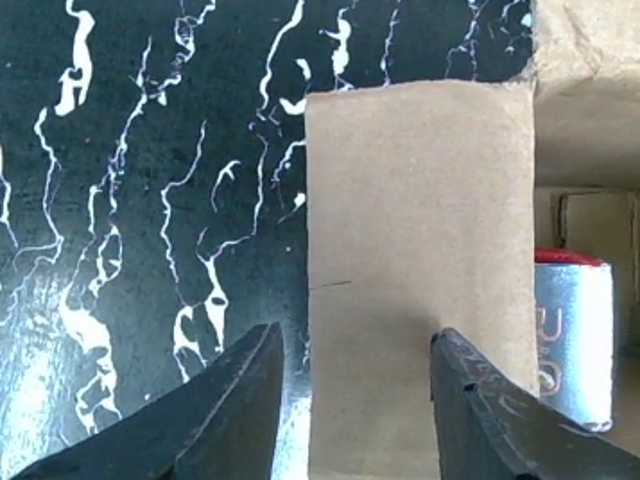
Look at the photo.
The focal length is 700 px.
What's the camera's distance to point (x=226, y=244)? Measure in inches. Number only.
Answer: 14
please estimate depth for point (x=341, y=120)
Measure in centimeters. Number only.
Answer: 16
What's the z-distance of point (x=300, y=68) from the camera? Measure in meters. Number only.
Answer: 0.37
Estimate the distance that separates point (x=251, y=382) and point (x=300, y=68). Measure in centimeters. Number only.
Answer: 27
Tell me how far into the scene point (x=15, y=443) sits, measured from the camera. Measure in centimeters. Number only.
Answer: 34
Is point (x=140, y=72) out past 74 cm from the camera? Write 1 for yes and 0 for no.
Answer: 0
